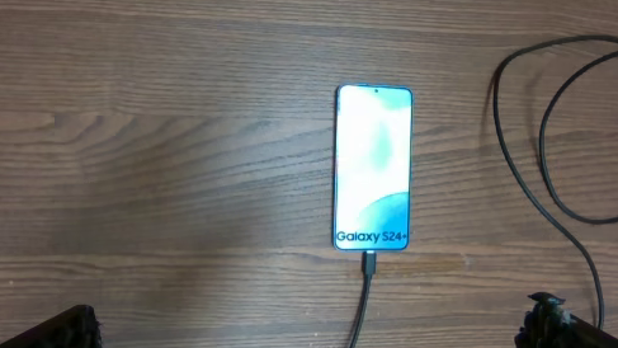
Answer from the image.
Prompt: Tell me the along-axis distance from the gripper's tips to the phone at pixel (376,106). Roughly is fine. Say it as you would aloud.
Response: three hundred sixteen millimetres

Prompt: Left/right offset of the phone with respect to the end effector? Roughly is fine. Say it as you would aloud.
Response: right seventy-three millimetres

